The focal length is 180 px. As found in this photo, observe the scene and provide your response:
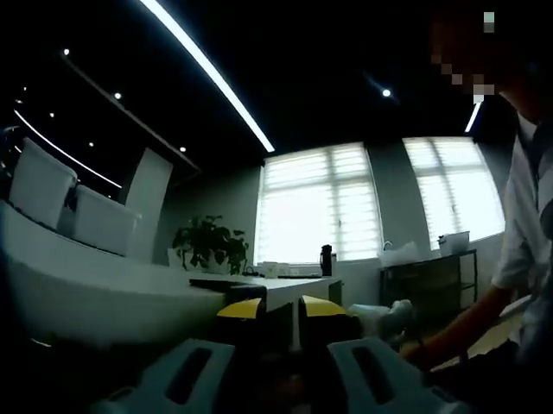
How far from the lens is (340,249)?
217.3 centimetres

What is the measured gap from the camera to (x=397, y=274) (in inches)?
59.19

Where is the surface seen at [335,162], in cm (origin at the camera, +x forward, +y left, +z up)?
(262.7, -81.1, 72.6)

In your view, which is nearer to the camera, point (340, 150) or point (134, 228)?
point (134, 228)

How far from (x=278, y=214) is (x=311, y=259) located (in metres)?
0.817

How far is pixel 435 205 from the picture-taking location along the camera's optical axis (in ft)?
5.869

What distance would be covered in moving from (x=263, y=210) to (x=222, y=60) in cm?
225.8

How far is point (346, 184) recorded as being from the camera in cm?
244.6

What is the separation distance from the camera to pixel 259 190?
2.893 m

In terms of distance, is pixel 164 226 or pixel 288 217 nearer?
pixel 288 217

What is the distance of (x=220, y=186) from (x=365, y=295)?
2927mm

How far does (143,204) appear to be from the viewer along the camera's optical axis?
7.823 feet

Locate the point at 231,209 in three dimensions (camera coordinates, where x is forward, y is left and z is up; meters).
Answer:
(2.960, 0.849, 0.021)

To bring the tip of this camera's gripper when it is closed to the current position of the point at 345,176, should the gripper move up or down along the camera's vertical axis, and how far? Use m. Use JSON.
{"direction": "up", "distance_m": 0.541}

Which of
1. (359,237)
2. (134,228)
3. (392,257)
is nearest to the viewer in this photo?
(134,228)

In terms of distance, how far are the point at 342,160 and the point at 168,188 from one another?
154.70 inches

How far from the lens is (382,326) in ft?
0.473

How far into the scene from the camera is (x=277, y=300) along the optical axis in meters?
0.181

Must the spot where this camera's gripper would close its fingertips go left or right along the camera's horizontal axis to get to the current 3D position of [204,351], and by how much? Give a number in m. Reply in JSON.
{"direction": "left", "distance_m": 0.029}

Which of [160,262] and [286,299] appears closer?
[286,299]

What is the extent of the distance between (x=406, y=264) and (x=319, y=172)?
1.794 metres

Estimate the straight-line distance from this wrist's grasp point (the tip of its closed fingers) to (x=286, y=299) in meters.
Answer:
0.100

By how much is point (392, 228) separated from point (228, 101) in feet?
8.223

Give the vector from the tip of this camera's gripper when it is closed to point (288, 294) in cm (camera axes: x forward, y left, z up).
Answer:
(8.9, -1.0, -5.6)

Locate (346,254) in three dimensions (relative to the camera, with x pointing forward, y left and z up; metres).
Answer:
(2.121, -0.790, -0.551)

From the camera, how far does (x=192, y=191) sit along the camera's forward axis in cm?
352.4

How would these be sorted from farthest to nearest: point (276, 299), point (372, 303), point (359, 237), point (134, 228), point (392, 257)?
point (359, 237) > point (372, 303) > point (392, 257) > point (134, 228) > point (276, 299)
